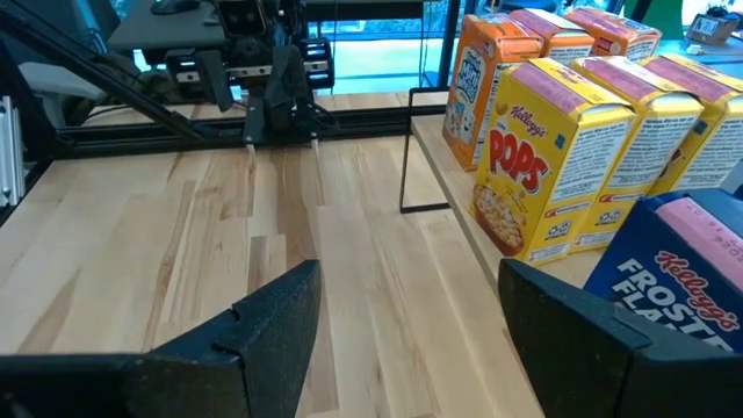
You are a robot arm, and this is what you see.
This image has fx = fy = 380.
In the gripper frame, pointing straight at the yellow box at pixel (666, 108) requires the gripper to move up.
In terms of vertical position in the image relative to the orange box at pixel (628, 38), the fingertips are further down.
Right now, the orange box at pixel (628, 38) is 0.32 meters from the gripper tips.
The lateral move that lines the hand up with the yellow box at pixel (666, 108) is 0.15 meters right.
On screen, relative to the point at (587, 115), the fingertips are lower.
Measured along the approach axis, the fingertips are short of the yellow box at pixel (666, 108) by 0.12 meters.
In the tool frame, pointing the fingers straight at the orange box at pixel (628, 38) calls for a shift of 0.19 meters right and 0.08 meters up.
